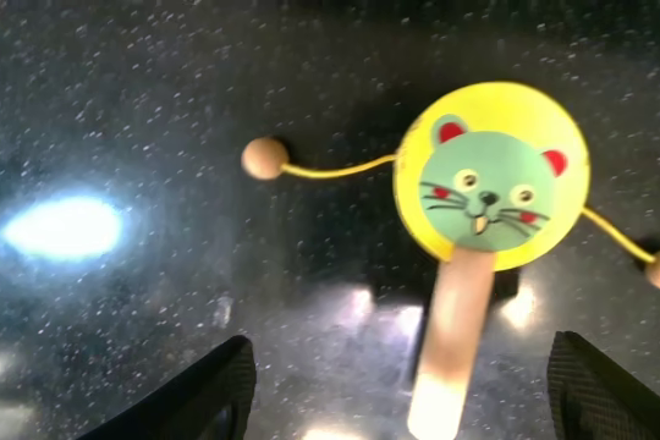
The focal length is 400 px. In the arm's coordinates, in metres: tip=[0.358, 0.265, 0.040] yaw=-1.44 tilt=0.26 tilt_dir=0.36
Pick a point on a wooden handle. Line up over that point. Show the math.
Wooden handle: at (457, 356)
Where the gripper would land: (383, 300)
Error right in the picture ~ 0.021 m
Error up in the picture ~ -0.008 m
Picture right, in the arm's axes = (cos(yaw), sin(yaw)) = (cos(-1.44), sin(-1.44)) = (0.130, -0.991)
Picture up, in the arm's axes = (-sin(yaw), cos(yaw)) = (0.991, 0.130)
Move = error right * picture right + error up * picture up = 0.021 * (0.130, -0.991) + (-0.008) * (0.991, 0.130) = (-0.005, -0.022) m
New position = tip + move = (0.358, 0.265) + (-0.005, -0.022) = (0.353, 0.243) m
Length of the move = sqrt((-0.005)**2 + (-0.022)**2) = 0.023 m
Already lined up (within 0.02 m)? 0.023 >= 0.02, so no
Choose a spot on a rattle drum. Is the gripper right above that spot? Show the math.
Rattle drum: at (490, 183)
Where the gripper would land: (383, 300)
Error right in the picture ~ 0.026 m
Error up in the picture ~ 0.040 m
Picture right, in the arm's axes = (cos(yaw), sin(yaw)) = (cos(-1.44), sin(-1.44)) = (0.130, -0.991)
Picture up, in the arm's axes = (-sin(yaw), cos(yaw)) = (0.991, 0.130)
Move = error right * picture right + error up * picture up = 0.026 * (0.130, -0.991) + 0.040 * (0.991, 0.130) = (0.043, -0.021) m
New position = tip + move = (0.358, 0.265) + (0.043, -0.021) = (0.401, 0.244) m
Length of the move = sqrt(0.043**2 + (-0.021)**2) = 0.048 m
Lined up (within 0.02 m)? 0.048 >= 0.02, so no
